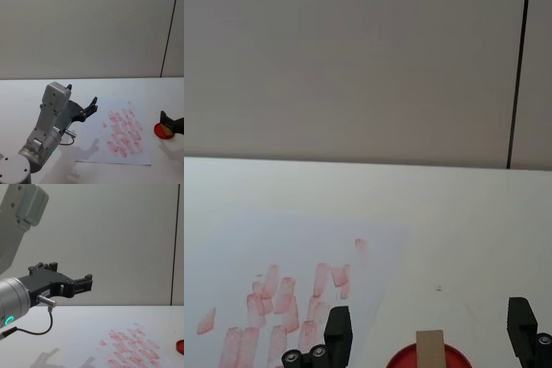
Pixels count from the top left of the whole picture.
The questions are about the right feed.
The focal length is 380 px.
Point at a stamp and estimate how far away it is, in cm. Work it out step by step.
Pixel: (430, 358)
Opposite edges: (417, 361), (446, 360)
Size in pixels = sqrt((446 - 417)^2 + (361 - 360)^2) = 29 px
True size: about 1.8 cm
Depth = focal length * true size / size in pixels = 380 * 1.8 / 29 = 23.6 cm
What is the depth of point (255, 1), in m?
0.40
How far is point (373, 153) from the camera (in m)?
0.49
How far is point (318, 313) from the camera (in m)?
0.32
